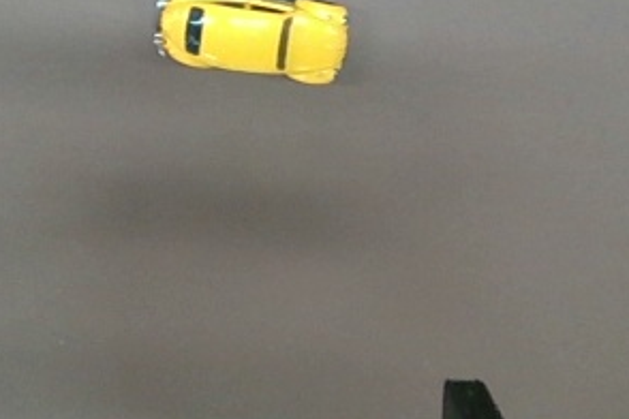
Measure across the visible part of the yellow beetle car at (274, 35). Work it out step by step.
Actual size ≈ 10.6 cm
Edge pixels: (158, 19), (345, 46)
Size in pixels = √((345 − 158)² + (46 − 19)²) = 189 px
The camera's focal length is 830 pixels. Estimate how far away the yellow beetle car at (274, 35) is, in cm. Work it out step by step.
Depth = focal length × actual size ÷ size in pixels = 830 × 10.6 ÷ 189 = 46.6 cm
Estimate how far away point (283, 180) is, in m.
0.51
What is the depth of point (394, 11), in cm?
49.0
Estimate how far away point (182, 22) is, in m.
0.46
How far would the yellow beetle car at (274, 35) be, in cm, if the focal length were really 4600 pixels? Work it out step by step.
Depth = focal length × actual size ÷ size in pixels = 4600 × 10.6 ÷ 189 = 258.0 cm
